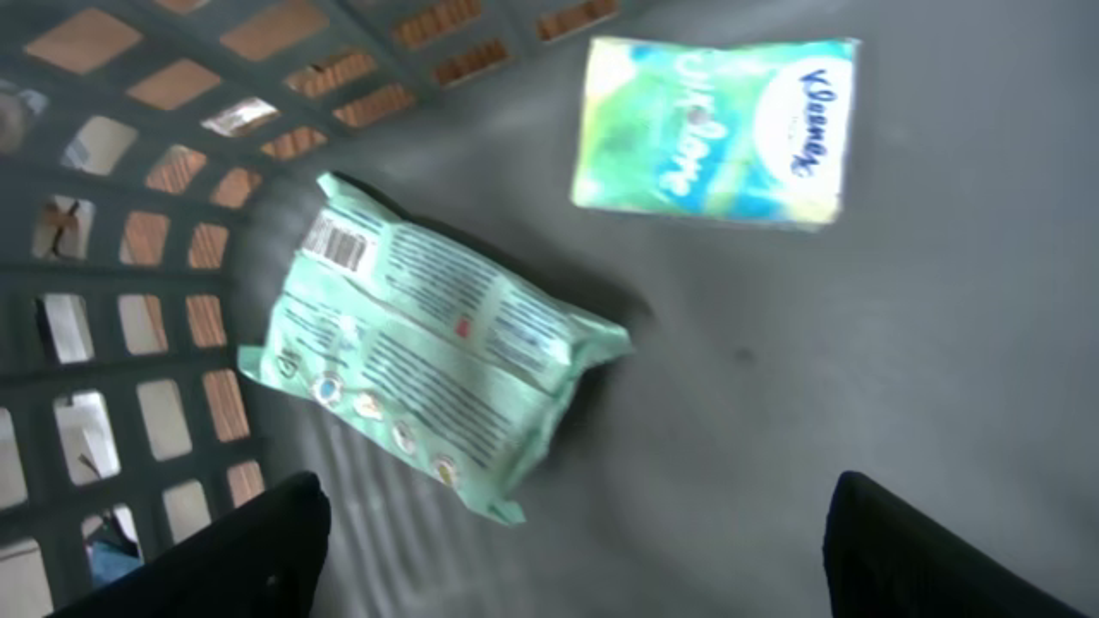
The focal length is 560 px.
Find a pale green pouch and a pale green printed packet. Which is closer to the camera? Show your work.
Pale green pouch: pixel (430, 345), depth ≈ 18.5 cm
Pale green printed packet: pixel (715, 122), depth ≈ 15.7 cm
Depths: 15.7 < 18.5
Closer to the camera: pale green printed packet
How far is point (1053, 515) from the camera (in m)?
0.16
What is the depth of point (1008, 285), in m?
0.16
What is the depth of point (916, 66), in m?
0.17
